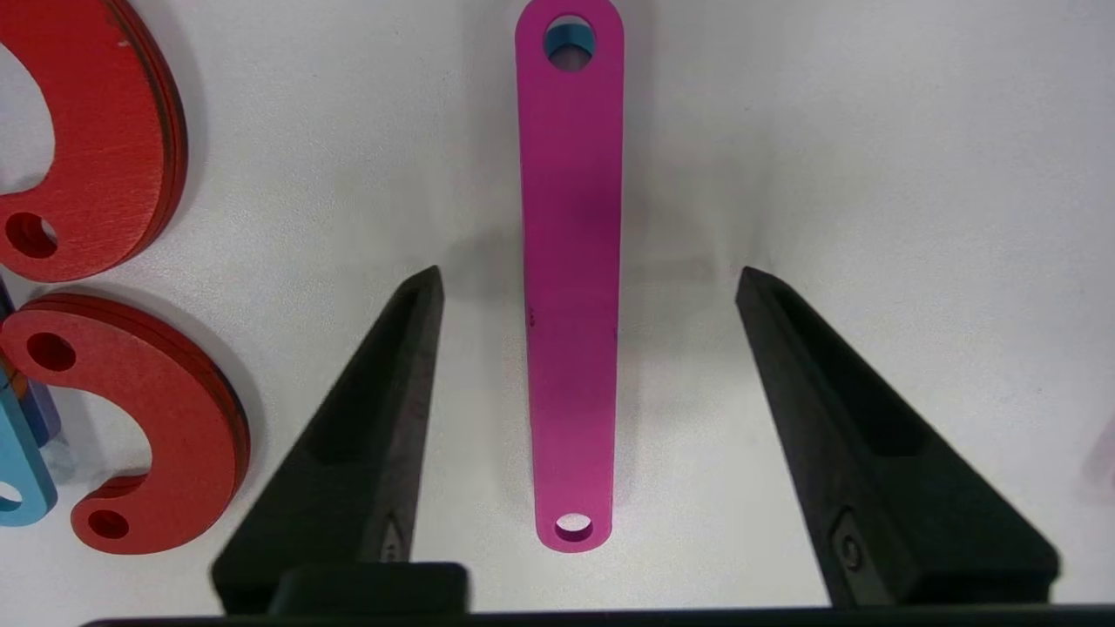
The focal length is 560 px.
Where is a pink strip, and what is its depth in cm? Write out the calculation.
Location: (571, 286)
Opposite edges: (524, 276), (619, 276)
Size in the image = 619 - 524 = 95 px
Real size: about 2.0 cm
Depth = focal length * real size / size in the image = 560 * 2.0 / 95 = 11.8 cm
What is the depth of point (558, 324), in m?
0.123
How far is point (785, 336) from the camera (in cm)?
9.9
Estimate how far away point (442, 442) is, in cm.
14.6
